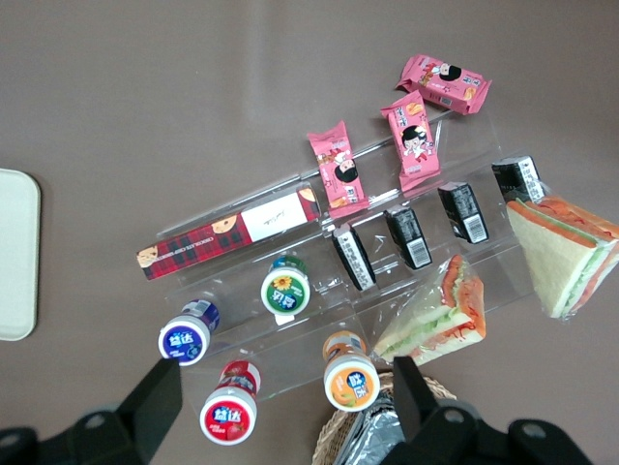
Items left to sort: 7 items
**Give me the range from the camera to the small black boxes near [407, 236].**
437 mm.

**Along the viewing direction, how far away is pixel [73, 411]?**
612 mm.

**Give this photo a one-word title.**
Snacks

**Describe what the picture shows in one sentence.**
A robot's gripper is above a clear organizer holding pink snack packets, small black packages, round-lidded containers, a plaid cookie box and wrapped sandwiches, with a wicker basket nearby.

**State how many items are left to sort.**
There are 7 items left to sort.

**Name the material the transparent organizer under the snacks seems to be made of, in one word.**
Plastic

